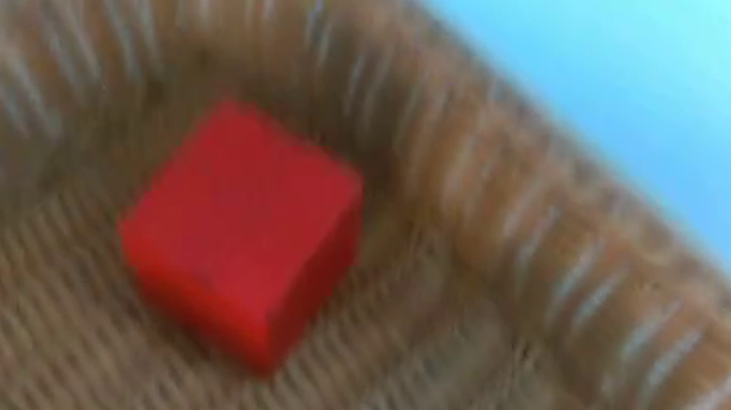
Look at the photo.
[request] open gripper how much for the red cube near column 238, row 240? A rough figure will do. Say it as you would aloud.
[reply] six centimetres
